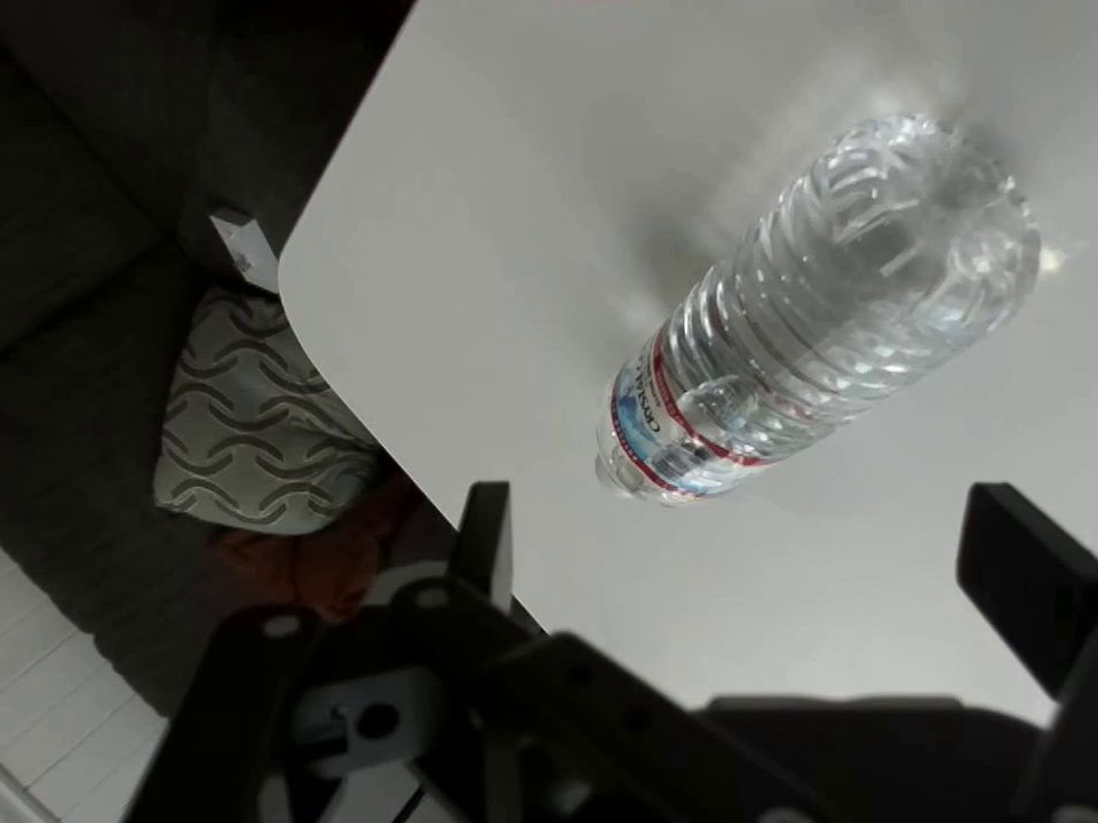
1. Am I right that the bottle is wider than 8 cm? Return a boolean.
false
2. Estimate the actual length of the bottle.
16.1 cm
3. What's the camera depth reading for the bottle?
20.9 cm
